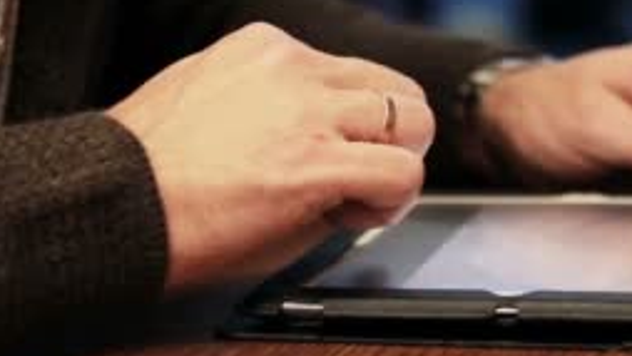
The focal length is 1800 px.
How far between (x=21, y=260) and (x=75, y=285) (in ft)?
0.09

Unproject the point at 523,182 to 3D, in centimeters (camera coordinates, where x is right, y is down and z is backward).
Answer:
(13, 0, -111)

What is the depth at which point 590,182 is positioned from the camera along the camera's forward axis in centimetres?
108

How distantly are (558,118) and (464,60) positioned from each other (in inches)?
3.5

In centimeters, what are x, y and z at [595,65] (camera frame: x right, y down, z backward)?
(17, -7, -110)

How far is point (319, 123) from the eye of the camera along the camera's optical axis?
79 centimetres

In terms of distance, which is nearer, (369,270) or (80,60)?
(369,270)

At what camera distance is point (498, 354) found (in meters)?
0.76

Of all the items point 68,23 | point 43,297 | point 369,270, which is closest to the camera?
point 43,297

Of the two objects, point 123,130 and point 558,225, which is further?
point 558,225

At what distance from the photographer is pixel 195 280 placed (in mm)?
787

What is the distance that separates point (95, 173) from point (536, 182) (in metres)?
0.42

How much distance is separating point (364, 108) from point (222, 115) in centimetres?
7

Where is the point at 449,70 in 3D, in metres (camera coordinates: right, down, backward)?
(0.08, -0.07, -1.14)

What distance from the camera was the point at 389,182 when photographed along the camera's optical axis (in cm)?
79

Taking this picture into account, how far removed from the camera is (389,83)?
837mm

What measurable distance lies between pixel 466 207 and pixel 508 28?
1641 mm

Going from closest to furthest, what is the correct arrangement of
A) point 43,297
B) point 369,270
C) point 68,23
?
point 43,297
point 369,270
point 68,23

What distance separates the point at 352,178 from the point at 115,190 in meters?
0.11

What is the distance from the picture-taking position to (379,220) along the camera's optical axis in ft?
2.68

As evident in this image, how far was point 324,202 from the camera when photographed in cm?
79

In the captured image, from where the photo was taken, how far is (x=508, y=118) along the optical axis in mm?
1105
